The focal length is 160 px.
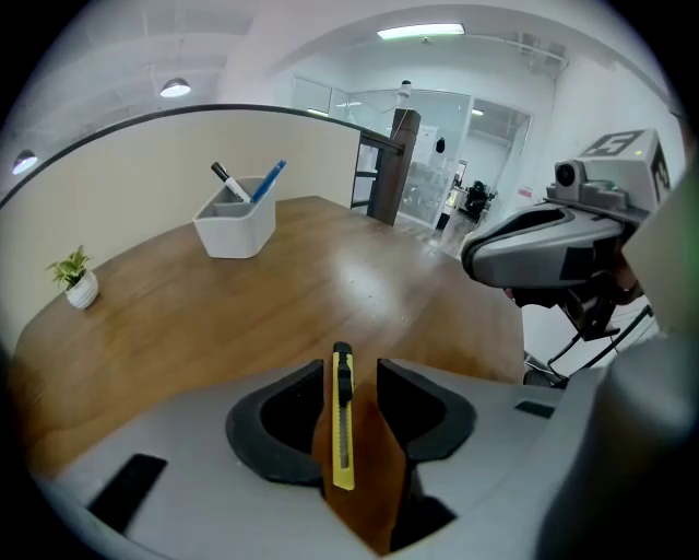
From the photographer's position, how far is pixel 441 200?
2.496m

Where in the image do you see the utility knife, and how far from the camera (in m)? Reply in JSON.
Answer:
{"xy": [342, 427], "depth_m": 0.083}

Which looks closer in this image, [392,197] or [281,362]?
[281,362]

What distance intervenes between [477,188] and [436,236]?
10.244 feet

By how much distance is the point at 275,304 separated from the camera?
15.8cm

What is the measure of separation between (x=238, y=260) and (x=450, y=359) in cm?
27.8

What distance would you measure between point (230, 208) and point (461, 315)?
352 millimetres

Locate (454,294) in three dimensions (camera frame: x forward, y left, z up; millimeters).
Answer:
(206, -145, -22)

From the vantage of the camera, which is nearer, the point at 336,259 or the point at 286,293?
the point at 286,293

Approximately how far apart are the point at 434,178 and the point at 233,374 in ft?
10.806

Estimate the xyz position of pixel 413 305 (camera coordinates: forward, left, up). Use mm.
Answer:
(181, -73, -30)

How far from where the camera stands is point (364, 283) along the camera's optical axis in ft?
0.657

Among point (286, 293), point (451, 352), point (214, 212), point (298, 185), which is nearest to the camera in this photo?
point (451, 352)

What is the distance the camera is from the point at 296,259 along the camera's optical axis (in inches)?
8.68

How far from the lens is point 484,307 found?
0.191m

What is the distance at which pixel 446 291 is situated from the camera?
0.208 metres

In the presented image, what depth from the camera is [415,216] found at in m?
2.924

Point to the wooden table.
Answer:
(197,328)

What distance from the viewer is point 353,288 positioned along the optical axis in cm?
19.2
